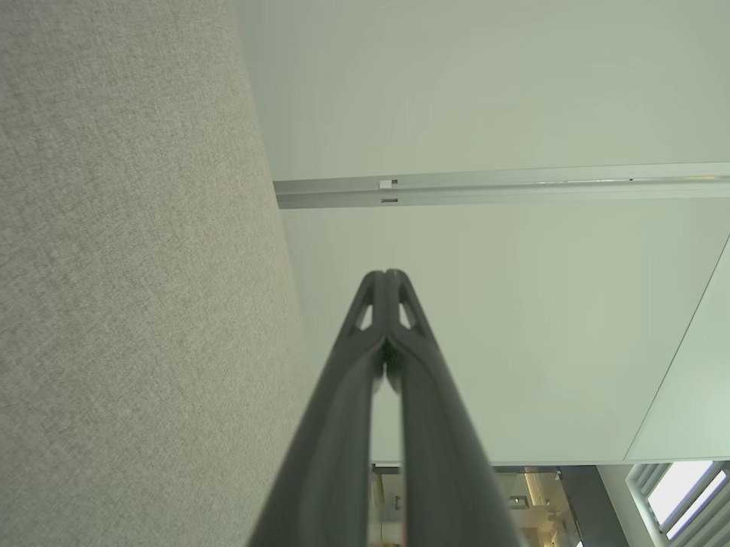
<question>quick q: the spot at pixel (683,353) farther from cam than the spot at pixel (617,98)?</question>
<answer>Yes</answer>
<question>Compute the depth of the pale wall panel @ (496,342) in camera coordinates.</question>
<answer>About 92.1 centimeters</answer>
